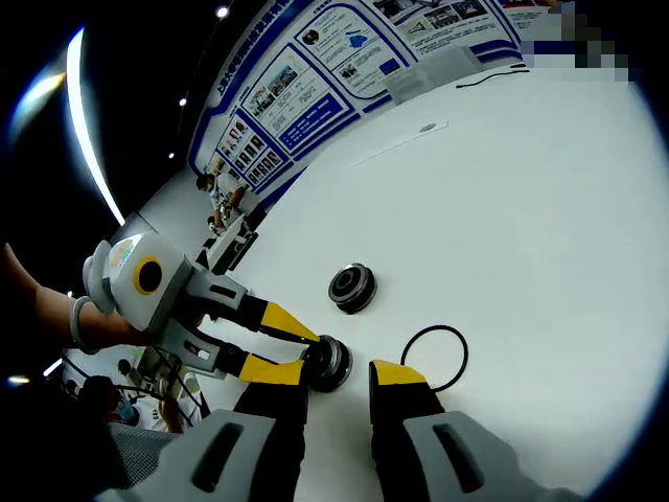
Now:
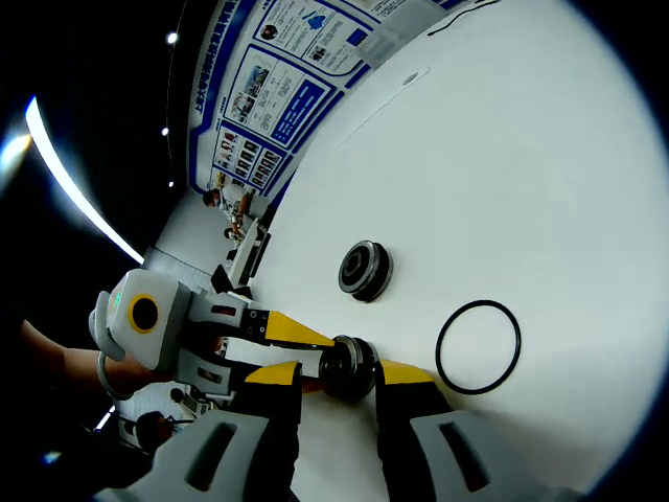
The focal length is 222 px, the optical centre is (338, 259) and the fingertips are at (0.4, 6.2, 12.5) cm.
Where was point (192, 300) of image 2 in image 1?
[192, 275]
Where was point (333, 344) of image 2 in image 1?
[319, 340]
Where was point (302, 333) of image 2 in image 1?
[294, 326]
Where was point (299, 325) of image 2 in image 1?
[292, 319]
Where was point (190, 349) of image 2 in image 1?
[179, 320]
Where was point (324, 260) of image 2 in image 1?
[312, 271]
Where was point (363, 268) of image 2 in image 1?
[353, 285]
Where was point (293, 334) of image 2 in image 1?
[286, 325]
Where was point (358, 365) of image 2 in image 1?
[337, 363]
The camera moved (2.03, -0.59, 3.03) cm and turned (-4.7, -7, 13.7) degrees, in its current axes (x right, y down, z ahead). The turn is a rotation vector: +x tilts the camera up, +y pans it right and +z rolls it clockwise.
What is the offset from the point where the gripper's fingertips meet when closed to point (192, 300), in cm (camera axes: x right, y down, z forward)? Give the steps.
Same point in image 1: (192, 275)
Lens distortion: too large to triangulate
Depth ≈ 15.2 cm
Right of the camera ≈ -12.0 cm
Down from the camera ≈ 3.4 cm
From the fingertips = (right, down, depth) - fingertips = (-12.0, 3.4, 15.2) - (0.4, 6.2, 12.5) = (-12.4, -2.8, 2.7) cm
Is that point where the fingertips would close? no
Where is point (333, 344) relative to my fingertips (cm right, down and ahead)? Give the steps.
Same point in image 1: (319, 340)
Lens distortion: small
Corrected for the turn = (319, 340) rotated by (4.7, 7, -13.7) degrees = (363, 319)
Parallax in x = 363 - 333 = 30 px
Pixels from centre = 363 - 338 = 25 px
Depth = (focal length × move right - pixels from centre × move ahead) / parallax = (222 × 2.03 - 25 × 3.03) / 30 = (450.66 - 75.75) / 30 = 374.91 / 30 = 12.5 cm
Right of the camera ≈ -0.3 cm
Down from the camera ≈ 5.1 cm
From the fingertips = (right, down, depth) - fingertips = (-0.3, 5.1, 12.5) - (0.4, 6.2, 12.5) = (-0.7, -1.1, 0.0) cm
Is that point where the fingertips would close? maybe
